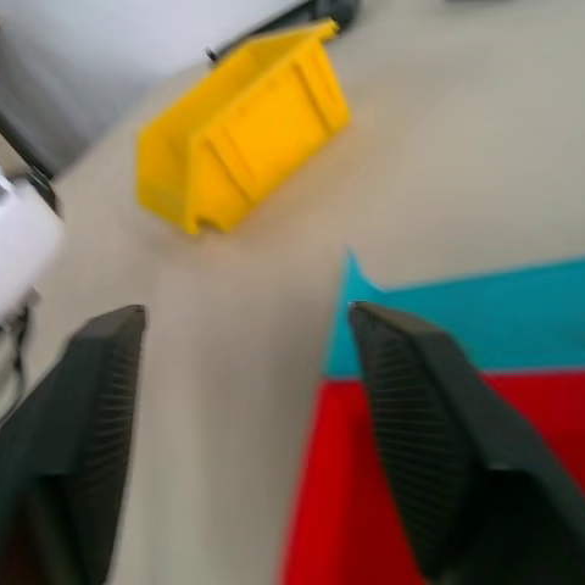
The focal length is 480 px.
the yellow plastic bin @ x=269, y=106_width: 18.4cm
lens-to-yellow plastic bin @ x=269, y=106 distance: 34.9cm
